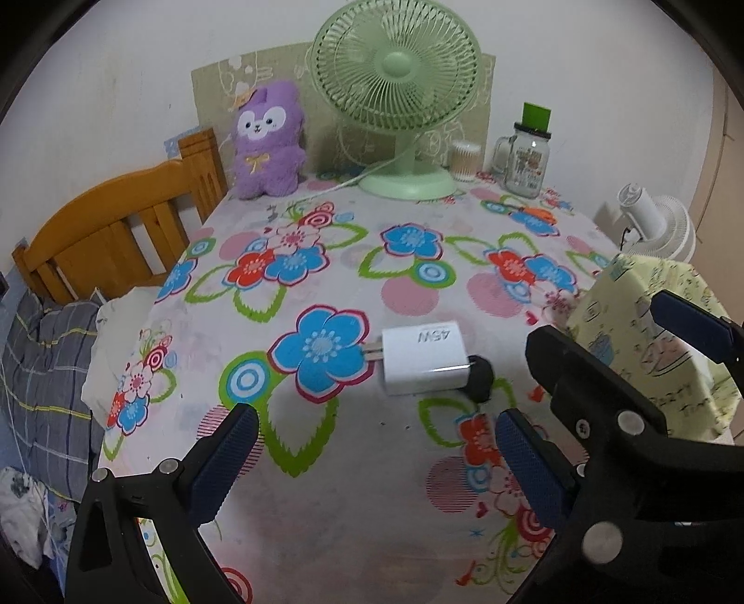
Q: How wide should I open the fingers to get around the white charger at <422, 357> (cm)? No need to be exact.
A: 6 centimeters.
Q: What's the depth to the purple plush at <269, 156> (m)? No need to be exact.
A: 0.38 meters.
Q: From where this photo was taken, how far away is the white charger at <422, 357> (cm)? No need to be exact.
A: 18 centimeters.
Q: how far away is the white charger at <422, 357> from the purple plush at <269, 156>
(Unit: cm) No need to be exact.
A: 41 centimeters.
